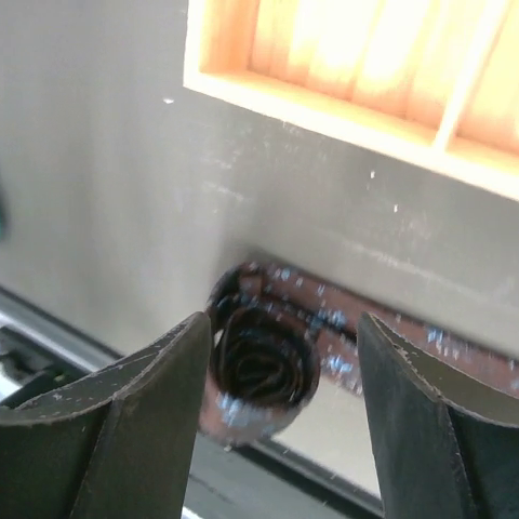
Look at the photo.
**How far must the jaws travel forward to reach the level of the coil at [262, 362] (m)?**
0.04 m forward.

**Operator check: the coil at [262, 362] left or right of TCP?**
The coil at [262, 362]? left.

